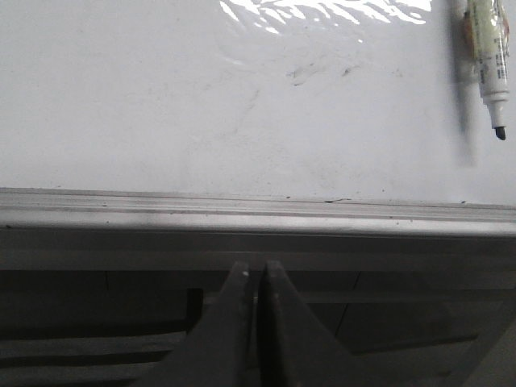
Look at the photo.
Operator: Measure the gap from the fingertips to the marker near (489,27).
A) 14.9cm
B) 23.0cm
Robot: B) 23.0cm
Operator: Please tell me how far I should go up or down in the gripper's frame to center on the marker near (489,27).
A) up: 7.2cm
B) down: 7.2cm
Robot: A) up: 7.2cm
